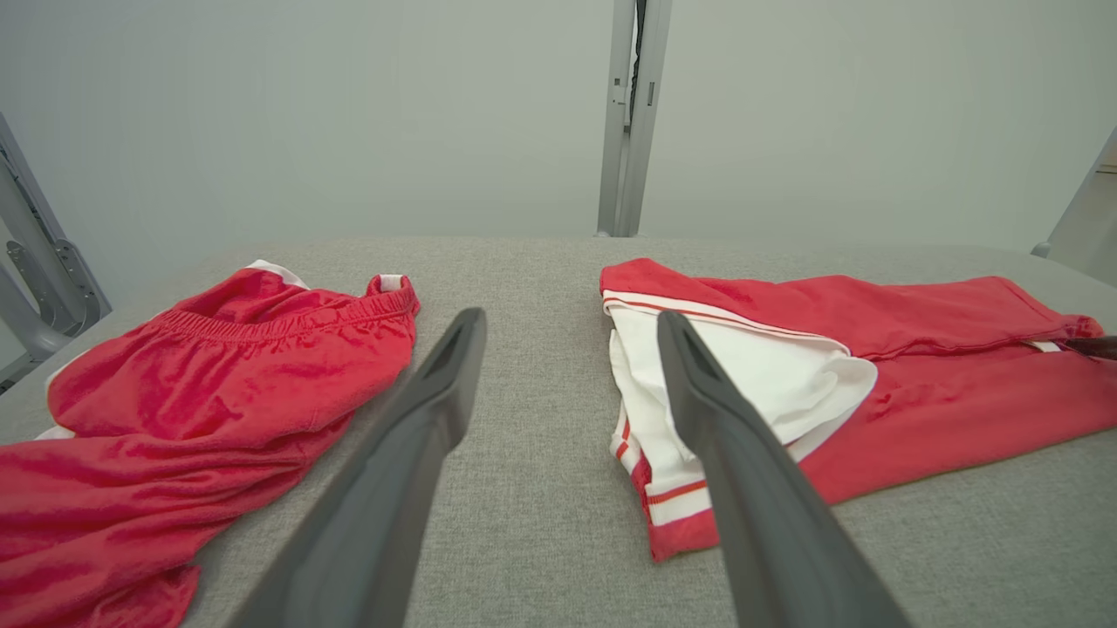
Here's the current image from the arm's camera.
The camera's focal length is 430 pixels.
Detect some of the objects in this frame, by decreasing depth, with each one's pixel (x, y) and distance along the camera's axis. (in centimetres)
1. red and white garment: [868, 387]; 21.6 cm
2. red and white garment: [189, 421]; 20.4 cm

